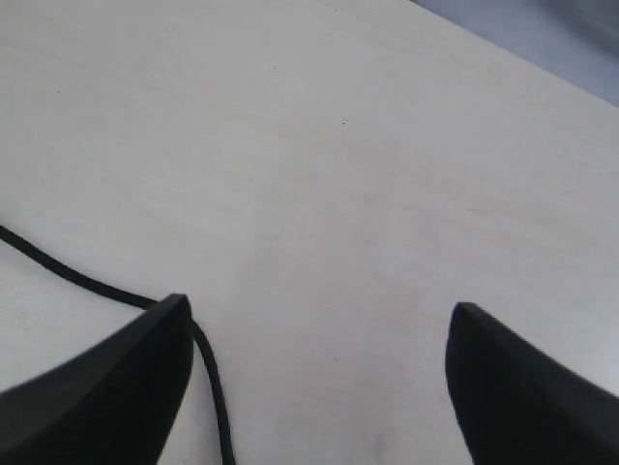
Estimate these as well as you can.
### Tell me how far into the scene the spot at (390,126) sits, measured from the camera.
Roughly 0.414 m

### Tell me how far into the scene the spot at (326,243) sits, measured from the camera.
Roughly 0.359 m

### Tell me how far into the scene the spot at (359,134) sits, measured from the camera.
Roughly 0.400 m

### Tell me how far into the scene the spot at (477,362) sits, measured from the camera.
Roughly 0.102 m

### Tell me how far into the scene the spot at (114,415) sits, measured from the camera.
Roughly 0.078 m

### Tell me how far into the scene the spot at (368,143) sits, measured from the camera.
Roughly 0.401 m

